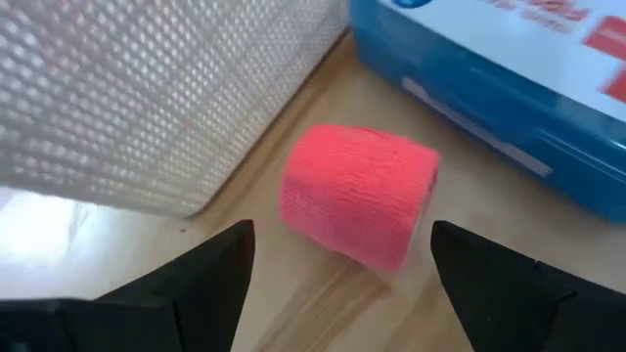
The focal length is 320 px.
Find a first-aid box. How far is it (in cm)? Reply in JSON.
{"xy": [509, 88], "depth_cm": 11.4}
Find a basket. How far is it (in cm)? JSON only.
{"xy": [147, 98], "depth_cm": 10.7}
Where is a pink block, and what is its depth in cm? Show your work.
Location: (357, 194)
Endpoints: (286, 161), (420, 215)
Apparent span = sqrt((420 - 286)^2 + (215 - 161)^2) = 144 px
Actual span: about 5.1 cm
Depth = focal length * actual span / apparent span = 320 * 5.1 / 144 = 11.3 cm
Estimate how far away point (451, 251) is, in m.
0.093
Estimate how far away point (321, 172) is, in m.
0.113
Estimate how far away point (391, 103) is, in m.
0.165
